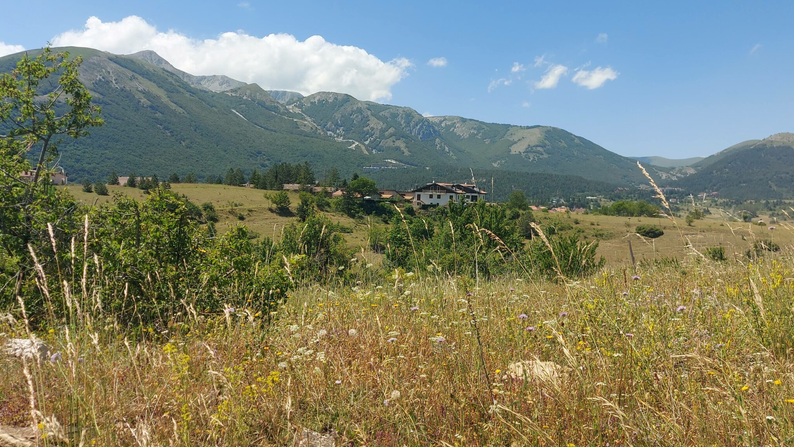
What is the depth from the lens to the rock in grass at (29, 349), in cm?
372.9
